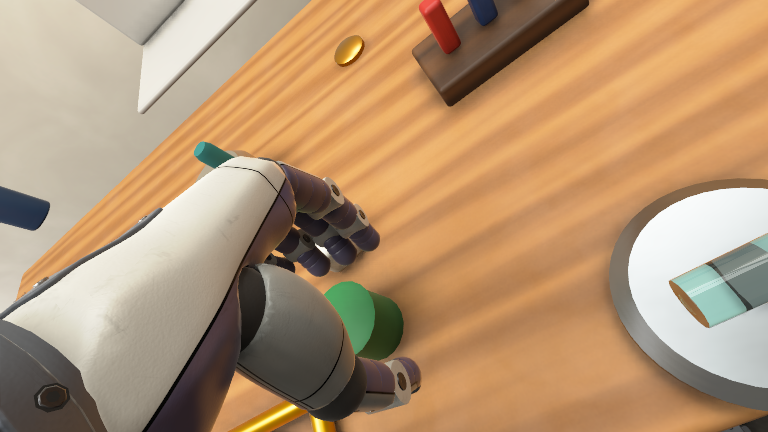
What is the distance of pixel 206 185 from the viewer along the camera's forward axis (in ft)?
0.366

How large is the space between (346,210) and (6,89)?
1555 millimetres

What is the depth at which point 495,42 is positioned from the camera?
11.65 inches

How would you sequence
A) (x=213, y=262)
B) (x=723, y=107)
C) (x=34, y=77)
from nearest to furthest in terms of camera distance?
(x=213, y=262)
(x=723, y=107)
(x=34, y=77)

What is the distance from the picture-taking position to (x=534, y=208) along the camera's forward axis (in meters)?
0.254

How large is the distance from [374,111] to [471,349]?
0.794 ft

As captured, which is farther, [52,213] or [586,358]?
[52,213]

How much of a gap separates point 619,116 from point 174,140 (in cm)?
61.1

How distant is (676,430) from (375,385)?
157mm

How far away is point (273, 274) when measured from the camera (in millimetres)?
99

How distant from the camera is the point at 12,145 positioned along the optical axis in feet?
4.248

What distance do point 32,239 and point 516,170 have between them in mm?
2118

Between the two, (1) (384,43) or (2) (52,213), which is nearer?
(1) (384,43)

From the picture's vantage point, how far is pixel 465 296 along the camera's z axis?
0.257m

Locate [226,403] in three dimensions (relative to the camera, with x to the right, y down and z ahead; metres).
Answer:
(-0.142, 0.169, 0.337)

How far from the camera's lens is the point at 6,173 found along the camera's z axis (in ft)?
4.476

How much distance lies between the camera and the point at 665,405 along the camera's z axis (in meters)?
0.184

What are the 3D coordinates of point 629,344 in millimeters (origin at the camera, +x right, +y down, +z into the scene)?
(131, 69, 200)

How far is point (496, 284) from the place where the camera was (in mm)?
248

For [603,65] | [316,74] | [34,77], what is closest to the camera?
[603,65]

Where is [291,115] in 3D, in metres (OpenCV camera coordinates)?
(-0.111, -0.121, 0.451)

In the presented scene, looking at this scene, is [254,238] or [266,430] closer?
[254,238]

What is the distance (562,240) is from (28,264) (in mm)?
2310
